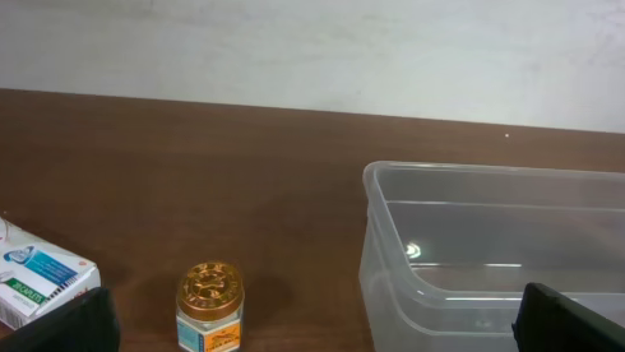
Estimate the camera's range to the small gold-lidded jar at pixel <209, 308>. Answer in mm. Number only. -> 242
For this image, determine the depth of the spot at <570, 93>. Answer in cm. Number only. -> 64.9
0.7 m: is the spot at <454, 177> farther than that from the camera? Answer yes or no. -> no
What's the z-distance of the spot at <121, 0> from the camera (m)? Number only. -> 0.536
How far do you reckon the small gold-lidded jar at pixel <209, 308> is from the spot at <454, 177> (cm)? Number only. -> 20.1
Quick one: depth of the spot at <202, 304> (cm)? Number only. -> 24.3
